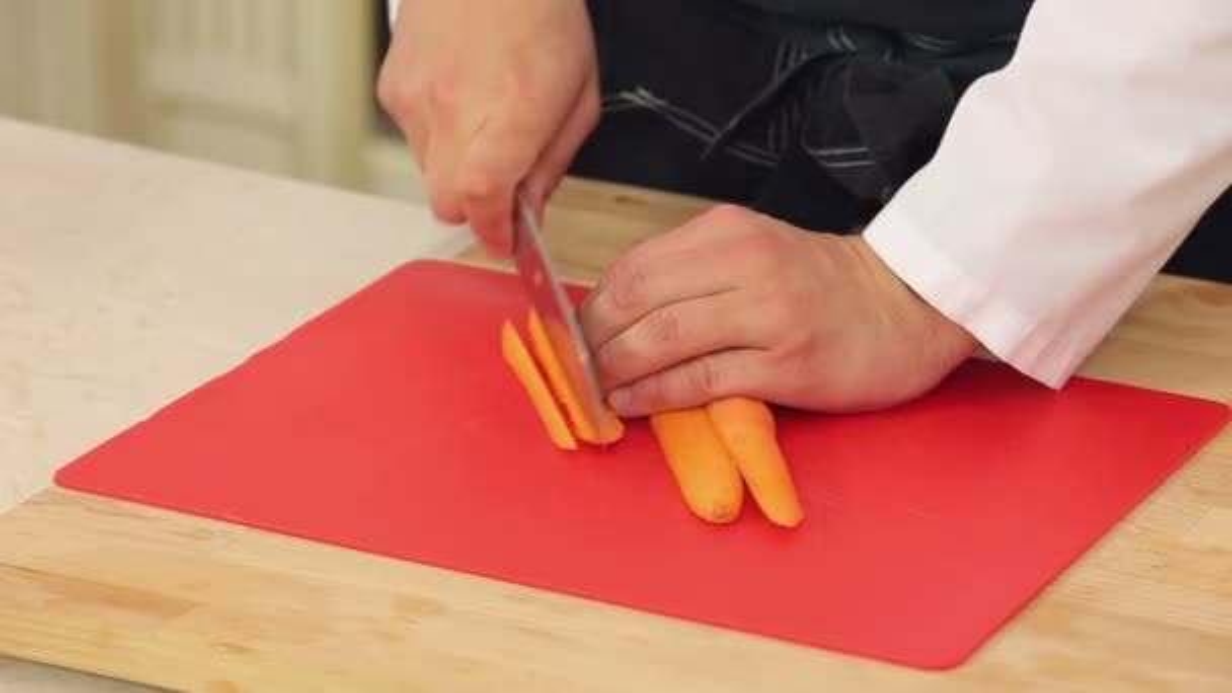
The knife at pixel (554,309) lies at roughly 1.42 m from the camera.
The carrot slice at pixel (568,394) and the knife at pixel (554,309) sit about 0.06 m from each other.
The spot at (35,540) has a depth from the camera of 1.27 m.
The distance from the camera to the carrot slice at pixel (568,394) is 1.37 m.
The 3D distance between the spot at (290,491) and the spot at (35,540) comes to 0.10 m.
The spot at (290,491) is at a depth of 1.31 m.
